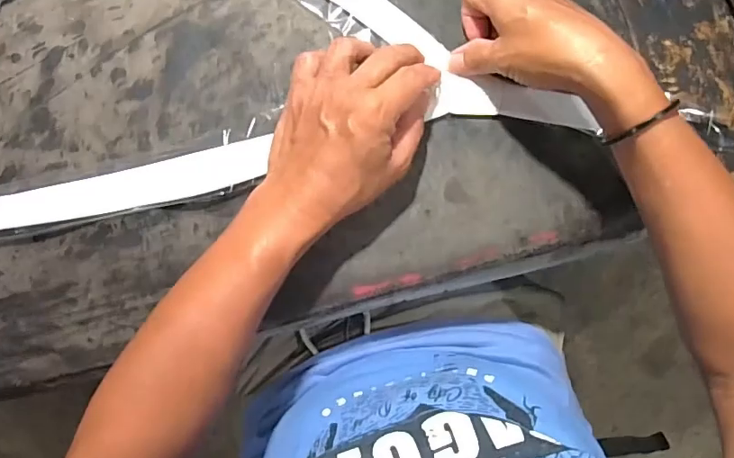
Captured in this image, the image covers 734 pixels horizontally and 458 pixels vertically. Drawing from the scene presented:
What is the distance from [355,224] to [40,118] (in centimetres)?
27.6

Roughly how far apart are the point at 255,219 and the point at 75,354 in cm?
18.8

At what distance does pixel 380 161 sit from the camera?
1.154ft

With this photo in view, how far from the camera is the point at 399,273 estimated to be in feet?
1.29

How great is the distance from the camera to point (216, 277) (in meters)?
0.33

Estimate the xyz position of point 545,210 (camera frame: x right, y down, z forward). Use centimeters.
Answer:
(13.3, -1.4, 39.7)

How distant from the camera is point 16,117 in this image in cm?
39.4

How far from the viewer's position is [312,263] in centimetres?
39.5

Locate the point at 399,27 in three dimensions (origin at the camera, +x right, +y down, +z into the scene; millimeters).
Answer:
(25, -153, 400)

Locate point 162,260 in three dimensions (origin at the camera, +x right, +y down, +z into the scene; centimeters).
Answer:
(-15.2, 2.3, 39.2)

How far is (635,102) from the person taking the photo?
0.945 ft

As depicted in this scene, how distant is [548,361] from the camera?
0.45 meters

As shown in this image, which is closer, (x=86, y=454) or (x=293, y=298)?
(x=86, y=454)

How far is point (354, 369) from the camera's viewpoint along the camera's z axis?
0.41m

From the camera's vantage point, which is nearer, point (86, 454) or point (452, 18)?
point (86, 454)

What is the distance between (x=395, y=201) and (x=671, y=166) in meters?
0.19

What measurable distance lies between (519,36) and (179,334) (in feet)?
0.91

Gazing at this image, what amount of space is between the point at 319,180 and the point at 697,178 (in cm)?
22.9

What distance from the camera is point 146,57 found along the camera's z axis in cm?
40.0

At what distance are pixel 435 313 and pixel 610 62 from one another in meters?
0.26
